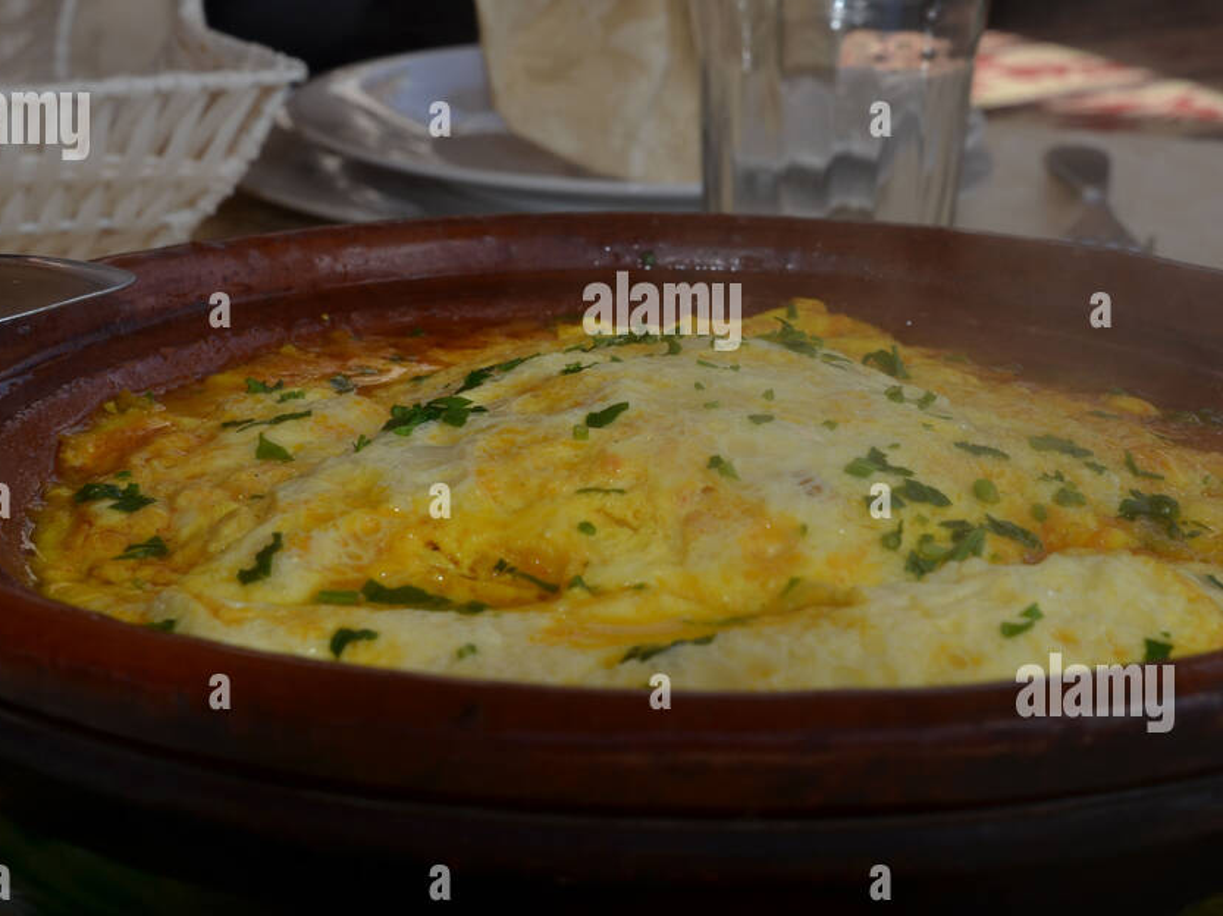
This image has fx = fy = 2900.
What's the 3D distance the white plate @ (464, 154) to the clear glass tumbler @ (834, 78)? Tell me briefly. 0.13 metres or so.
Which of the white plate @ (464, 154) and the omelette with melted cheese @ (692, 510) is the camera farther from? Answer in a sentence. The white plate is farther.
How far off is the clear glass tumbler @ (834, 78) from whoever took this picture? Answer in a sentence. It's about 0.65 metres away.
